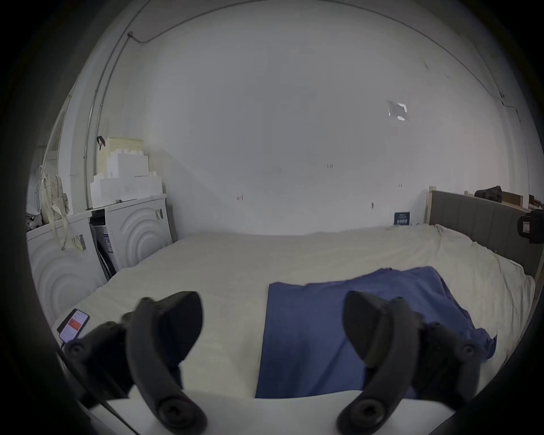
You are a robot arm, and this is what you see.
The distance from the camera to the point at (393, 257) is 59.0 cm.
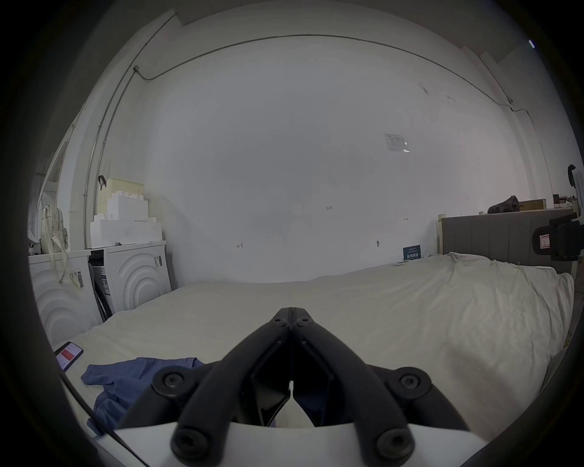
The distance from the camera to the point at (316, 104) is 112.5 cm.
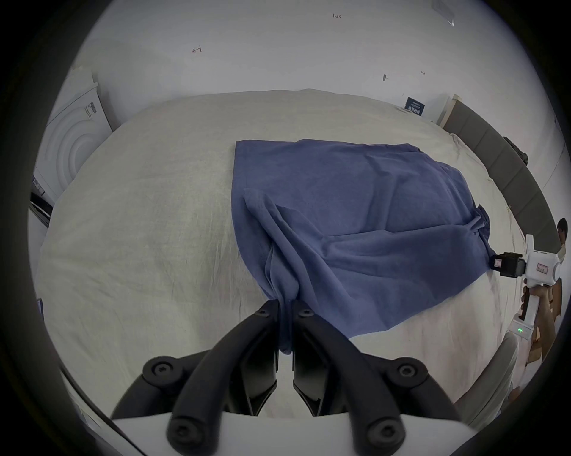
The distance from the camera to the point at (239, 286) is 17.2 cm.
